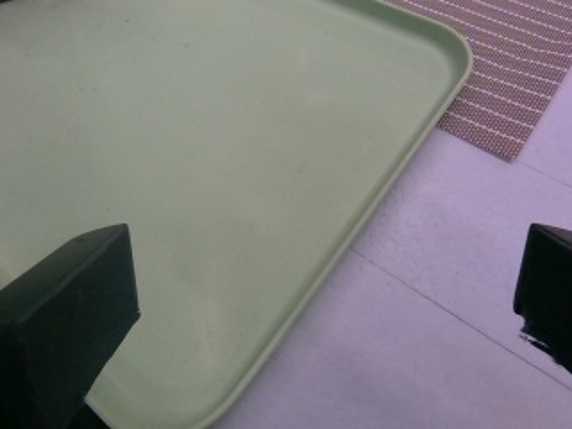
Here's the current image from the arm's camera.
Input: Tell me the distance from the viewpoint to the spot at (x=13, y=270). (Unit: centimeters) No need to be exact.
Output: 19 centimeters from the camera.
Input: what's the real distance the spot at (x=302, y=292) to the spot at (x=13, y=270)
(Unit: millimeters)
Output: It's about 142 millimeters.
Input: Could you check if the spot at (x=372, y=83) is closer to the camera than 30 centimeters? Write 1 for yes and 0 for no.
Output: 1
